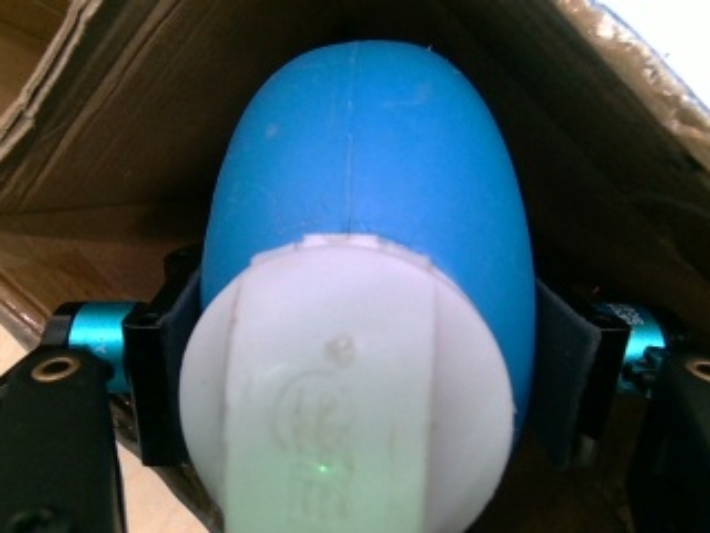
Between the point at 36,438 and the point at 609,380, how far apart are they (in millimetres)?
80

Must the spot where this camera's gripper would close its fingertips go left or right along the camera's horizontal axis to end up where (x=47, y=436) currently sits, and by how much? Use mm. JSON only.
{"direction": "left", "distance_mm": 36}

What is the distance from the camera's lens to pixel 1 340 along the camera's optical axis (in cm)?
28.1

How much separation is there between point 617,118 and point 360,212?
4.1 cm

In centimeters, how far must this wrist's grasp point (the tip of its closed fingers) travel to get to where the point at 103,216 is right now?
6.6

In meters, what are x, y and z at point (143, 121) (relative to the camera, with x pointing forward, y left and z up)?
(0.097, 0.044, 0.030)

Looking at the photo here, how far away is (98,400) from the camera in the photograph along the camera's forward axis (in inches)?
2.41

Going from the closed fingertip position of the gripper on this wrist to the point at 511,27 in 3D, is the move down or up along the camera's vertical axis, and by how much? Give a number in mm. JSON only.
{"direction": "up", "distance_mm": 46}

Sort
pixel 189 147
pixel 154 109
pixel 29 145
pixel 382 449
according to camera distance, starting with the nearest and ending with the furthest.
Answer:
pixel 382 449 < pixel 29 145 < pixel 154 109 < pixel 189 147

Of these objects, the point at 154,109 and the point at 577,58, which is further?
the point at 154,109

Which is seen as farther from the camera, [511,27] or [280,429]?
[511,27]

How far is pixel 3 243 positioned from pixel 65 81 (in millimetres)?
33

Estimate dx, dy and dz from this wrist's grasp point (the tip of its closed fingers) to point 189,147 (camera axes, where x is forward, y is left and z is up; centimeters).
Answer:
(1.3, 4.4, 4.0)

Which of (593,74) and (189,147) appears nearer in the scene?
(593,74)

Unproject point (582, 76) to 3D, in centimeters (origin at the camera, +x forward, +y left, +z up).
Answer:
(7.4, -3.3, 2.8)

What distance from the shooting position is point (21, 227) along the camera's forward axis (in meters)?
0.088

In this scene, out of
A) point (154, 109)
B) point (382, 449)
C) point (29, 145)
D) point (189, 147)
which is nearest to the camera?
point (382, 449)

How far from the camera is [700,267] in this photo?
0.297 ft

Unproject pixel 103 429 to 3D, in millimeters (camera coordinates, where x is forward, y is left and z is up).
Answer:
(57, 31, -20)

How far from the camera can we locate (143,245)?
123 millimetres

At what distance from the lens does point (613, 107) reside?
0.073 metres

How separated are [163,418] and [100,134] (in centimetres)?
5.5

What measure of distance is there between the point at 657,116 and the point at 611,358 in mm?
35

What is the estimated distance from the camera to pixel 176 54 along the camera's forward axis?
86 mm

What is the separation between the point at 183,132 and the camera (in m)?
0.116

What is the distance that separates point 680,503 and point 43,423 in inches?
3.18

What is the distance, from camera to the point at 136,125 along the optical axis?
0.096 metres
